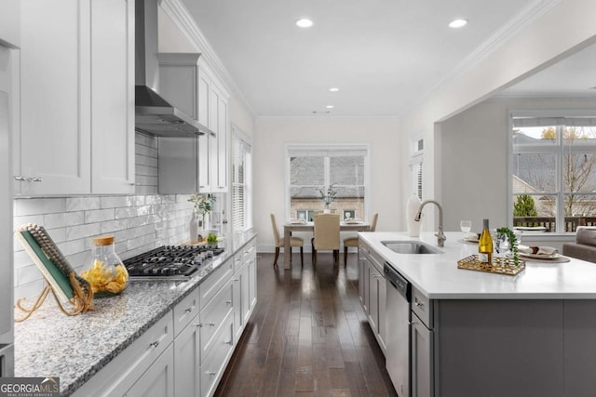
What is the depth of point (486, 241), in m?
2.207
